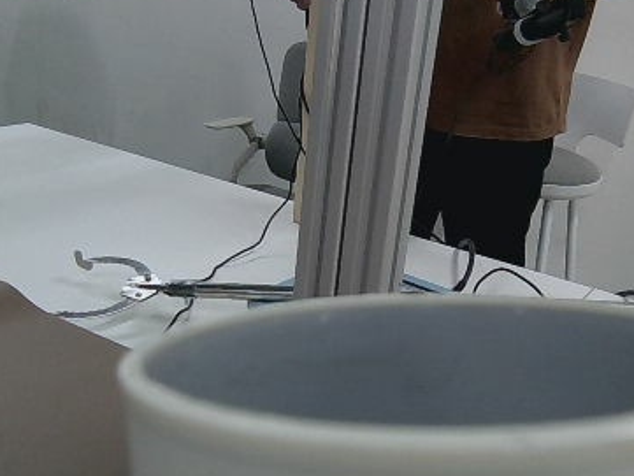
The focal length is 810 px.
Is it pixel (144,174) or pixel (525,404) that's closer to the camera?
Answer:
pixel (525,404)
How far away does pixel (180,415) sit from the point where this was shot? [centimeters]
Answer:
8.2
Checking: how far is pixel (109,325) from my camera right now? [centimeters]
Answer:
91.0
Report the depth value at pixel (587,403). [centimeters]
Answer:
12.8
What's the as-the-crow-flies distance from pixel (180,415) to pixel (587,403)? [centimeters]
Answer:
7.4
